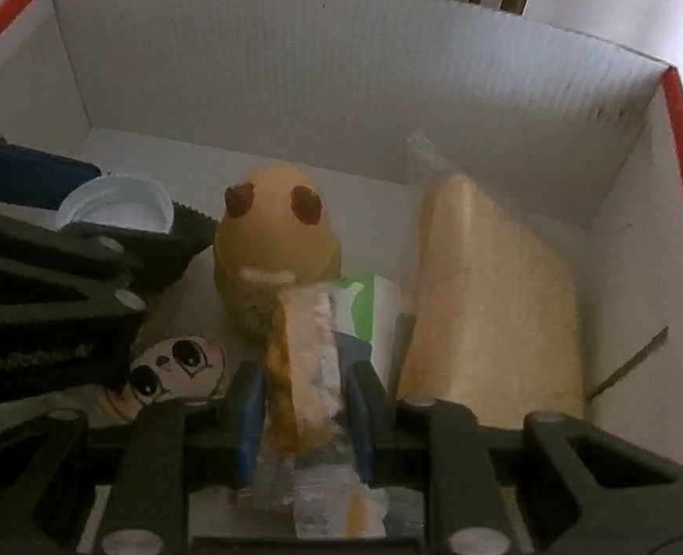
Is there a wrapped snack in this image? Reply YES or NO.
YES
Which would the camera see as farther away: the white box at <361, 46> or the point at <677, 506>?
the white box at <361, 46>
Now find how far the toy at <278, 244> is from the point at <156, 200>. No need to be exact. Don't use digits.
four centimetres
